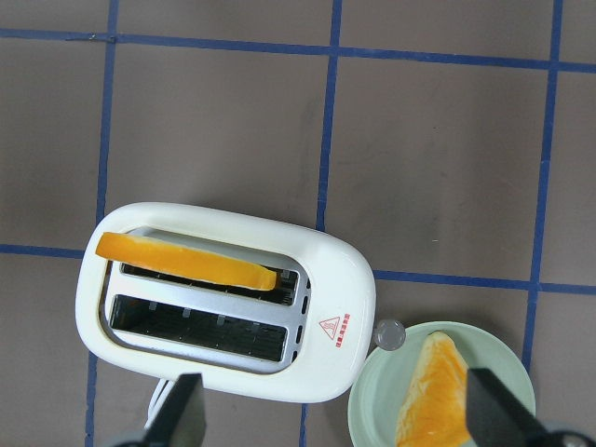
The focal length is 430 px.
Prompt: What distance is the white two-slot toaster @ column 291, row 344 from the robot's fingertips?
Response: 15.9 centimeters

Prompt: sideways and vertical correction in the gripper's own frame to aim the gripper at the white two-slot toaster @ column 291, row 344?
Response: 1.9 centimeters left, 4.4 centimeters down

